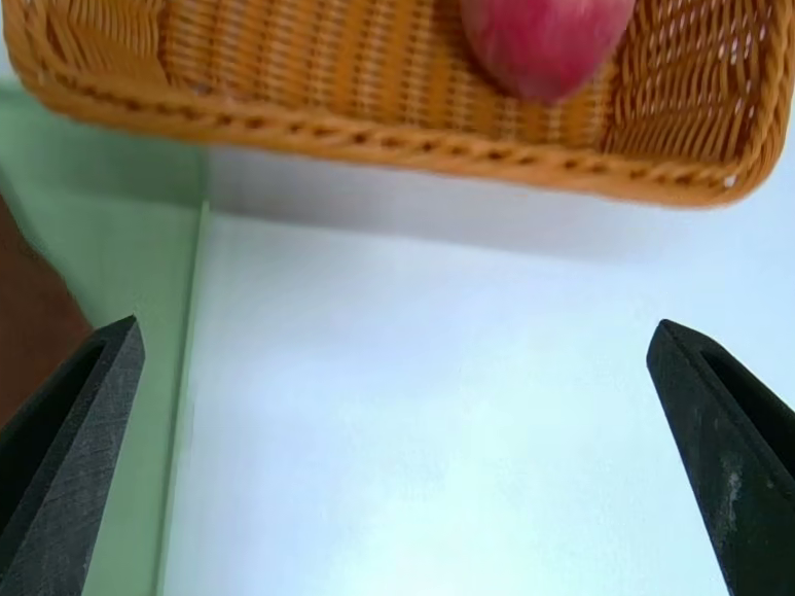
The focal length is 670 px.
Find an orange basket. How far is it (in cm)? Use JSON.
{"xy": [332, 77], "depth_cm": 32.5}
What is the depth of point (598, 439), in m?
0.34
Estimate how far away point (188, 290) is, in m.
0.32
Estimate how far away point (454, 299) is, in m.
0.33
